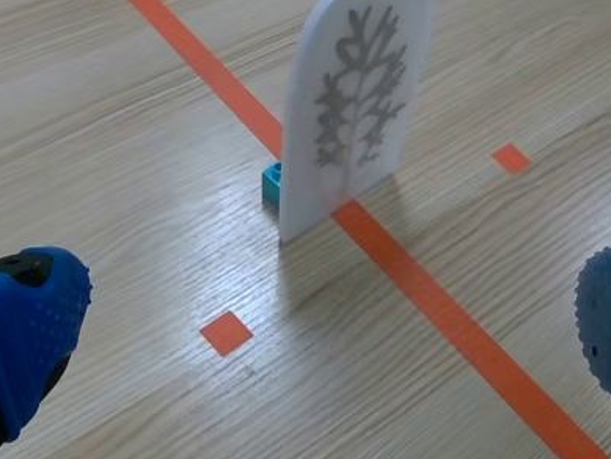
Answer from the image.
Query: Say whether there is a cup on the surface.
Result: No, there is no cup on the surface.
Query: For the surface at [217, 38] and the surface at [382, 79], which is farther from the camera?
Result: the surface at [217, 38]
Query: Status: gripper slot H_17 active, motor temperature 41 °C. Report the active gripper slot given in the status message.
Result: The active gripper slot is H_17.
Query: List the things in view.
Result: White panel, teal block, orange-red stripe, two orange-red squares, blue gripper fingers, wood-grain surface.
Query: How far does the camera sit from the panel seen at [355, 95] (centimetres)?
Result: about 30.3 centimetres
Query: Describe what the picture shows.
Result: A white upright panel with a grey branching design stands on a wood-grain surface across an orange-red stripe, with a small teal block behind it and blue gripper fingers at the edges.
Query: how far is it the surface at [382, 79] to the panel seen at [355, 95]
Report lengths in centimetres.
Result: about 1.8 centimetres
